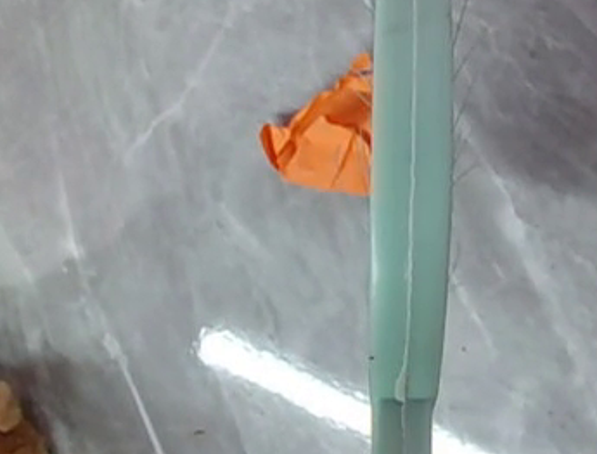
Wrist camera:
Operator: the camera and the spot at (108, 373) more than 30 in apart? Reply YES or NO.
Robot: NO.
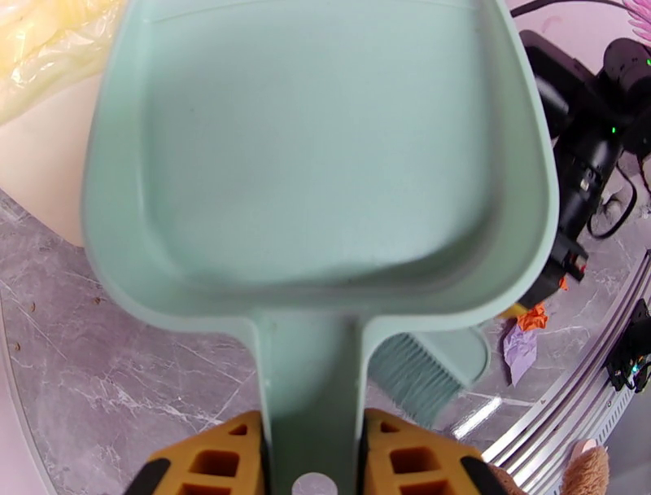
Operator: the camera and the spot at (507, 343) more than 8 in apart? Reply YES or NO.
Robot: YES.
